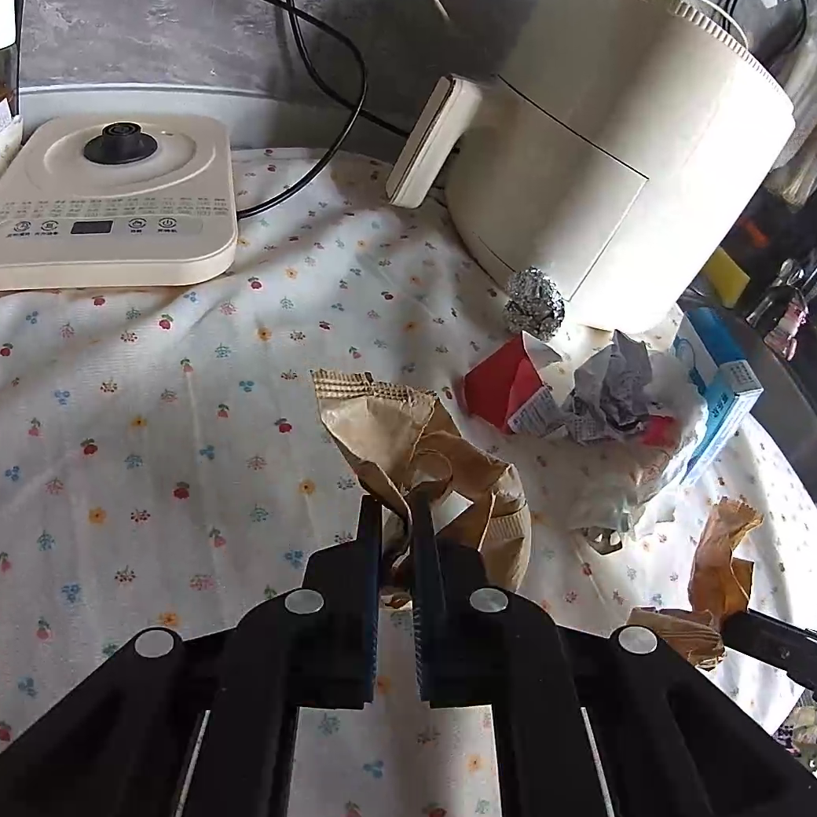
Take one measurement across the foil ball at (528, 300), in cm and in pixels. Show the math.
True size ≈ 4.0 cm
Opposite edges: (505, 294), (564, 311)
Size in the image = √((564 - 505)² + (311 - 294)²) = 61 px
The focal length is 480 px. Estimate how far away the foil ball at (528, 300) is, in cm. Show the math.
Depth = focal length × true size / size in the image = 480 × 4.0 / 61 = 31.5 cm
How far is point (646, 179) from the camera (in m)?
0.256
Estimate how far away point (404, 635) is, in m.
0.169
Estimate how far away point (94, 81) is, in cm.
29.9
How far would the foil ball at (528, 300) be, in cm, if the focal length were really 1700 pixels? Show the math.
Depth = focal length × true size / size in the image = 1700 × 4.0 / 61 = 111.5 cm
